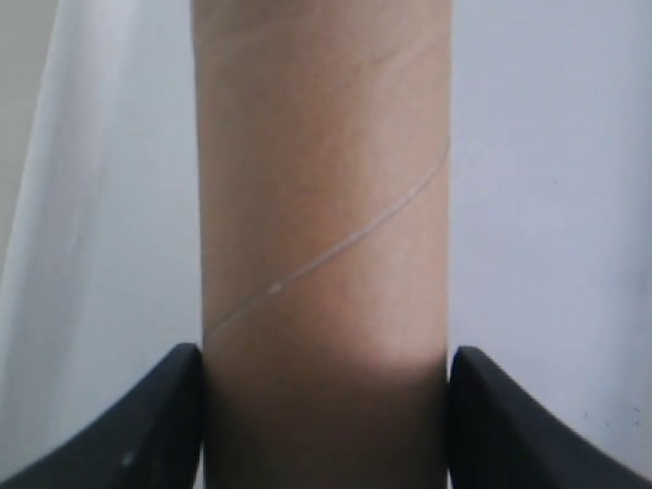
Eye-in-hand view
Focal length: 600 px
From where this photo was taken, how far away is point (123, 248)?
6.9 inches

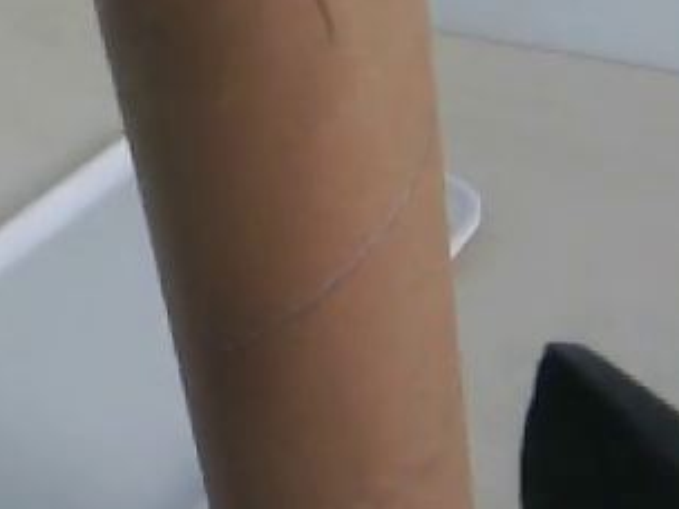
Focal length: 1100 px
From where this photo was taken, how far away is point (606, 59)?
23.5 inches

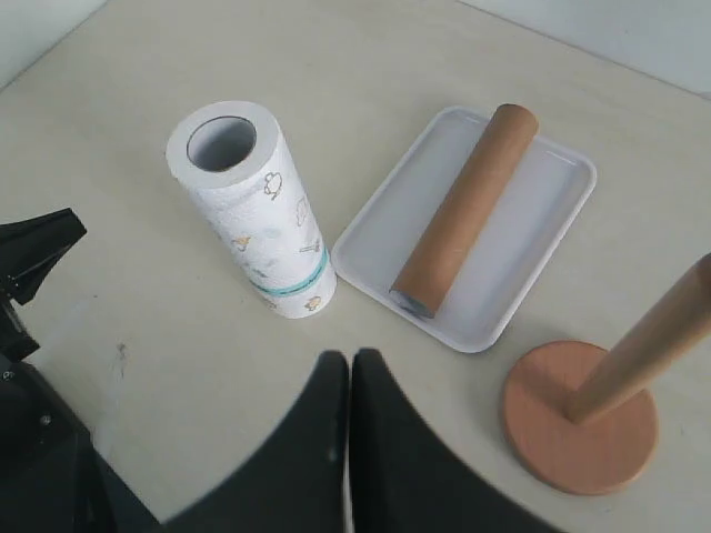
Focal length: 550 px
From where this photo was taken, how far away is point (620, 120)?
24.9 inches

